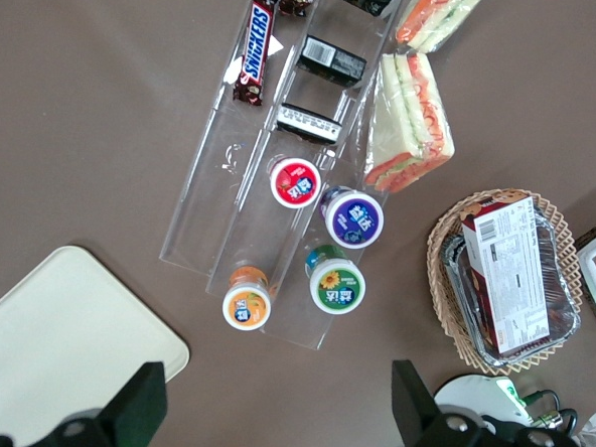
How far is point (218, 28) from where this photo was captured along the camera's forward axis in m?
0.538

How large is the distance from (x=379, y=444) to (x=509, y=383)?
0.850ft

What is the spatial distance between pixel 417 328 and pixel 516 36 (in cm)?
48.4

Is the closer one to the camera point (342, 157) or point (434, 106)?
point (434, 106)

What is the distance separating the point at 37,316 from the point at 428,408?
668 mm

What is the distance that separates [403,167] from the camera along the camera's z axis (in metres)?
0.373

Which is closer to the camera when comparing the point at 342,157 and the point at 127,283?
the point at 342,157

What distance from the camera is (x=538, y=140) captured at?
23.86 inches

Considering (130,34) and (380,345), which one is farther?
(380,345)

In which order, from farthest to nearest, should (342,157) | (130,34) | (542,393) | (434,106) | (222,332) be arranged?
1. (542,393)
2. (222,332)
3. (130,34)
4. (342,157)
5. (434,106)

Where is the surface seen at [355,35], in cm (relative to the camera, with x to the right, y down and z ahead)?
(8.1, -26.2, 54.3)

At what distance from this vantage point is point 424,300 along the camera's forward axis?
2.132 feet

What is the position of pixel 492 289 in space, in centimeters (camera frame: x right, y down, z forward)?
(27.2, 9.2, 53.2)

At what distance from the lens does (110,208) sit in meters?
0.578

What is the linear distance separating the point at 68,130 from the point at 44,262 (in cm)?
19.9

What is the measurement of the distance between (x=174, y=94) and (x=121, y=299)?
12.69 inches

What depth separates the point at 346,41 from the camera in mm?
544

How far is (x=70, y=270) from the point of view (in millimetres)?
590

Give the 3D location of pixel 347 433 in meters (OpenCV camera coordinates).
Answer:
(0.091, 0.382, 0.691)

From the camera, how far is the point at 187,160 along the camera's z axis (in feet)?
1.876

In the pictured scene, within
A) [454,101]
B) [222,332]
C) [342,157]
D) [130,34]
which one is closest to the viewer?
[342,157]

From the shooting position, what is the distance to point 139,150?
56.4 cm

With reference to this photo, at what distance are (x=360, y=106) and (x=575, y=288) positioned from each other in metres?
0.452
